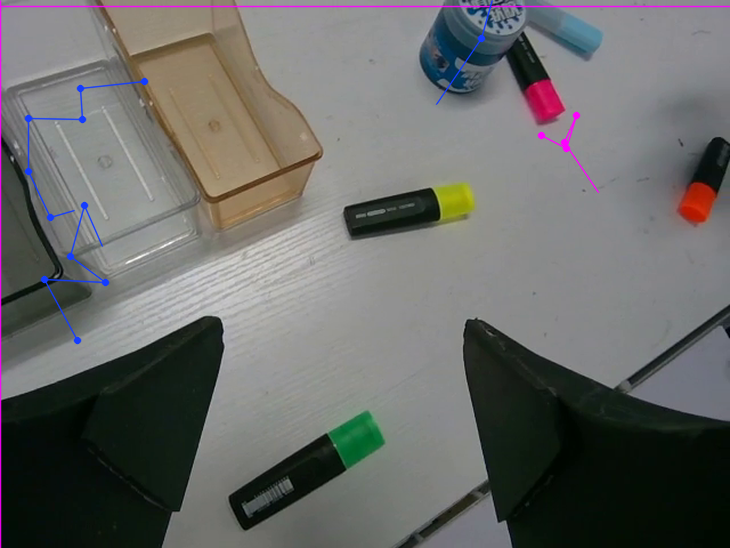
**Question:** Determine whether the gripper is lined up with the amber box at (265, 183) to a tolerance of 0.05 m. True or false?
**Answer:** false

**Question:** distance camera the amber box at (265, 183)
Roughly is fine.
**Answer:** It's roughly 0.27 m from the lens.

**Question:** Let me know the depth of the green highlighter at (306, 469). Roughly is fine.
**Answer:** The camera is 0.29 m from the green highlighter at (306, 469).

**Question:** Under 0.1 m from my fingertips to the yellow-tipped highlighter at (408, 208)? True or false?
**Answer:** false

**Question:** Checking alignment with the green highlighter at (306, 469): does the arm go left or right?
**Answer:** Left, no doubt.

